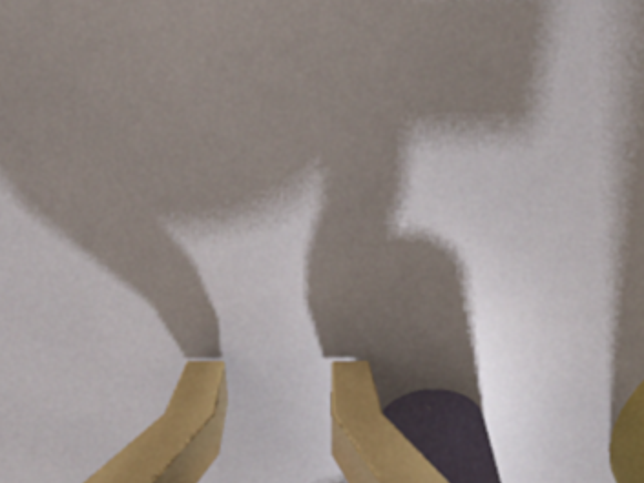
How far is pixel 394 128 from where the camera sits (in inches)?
5.21

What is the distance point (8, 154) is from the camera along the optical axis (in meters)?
0.135

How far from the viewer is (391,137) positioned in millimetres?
133

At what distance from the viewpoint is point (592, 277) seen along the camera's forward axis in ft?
0.500

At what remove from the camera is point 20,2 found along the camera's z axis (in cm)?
11.9

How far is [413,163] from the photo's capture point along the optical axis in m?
0.136

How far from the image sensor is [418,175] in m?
0.138

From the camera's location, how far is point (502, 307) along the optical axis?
15.7 cm

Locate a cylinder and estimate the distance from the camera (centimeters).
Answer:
(457, 449), 15.6 centimeters

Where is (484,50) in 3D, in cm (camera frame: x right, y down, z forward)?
(3.0, -3.5, 12.4)
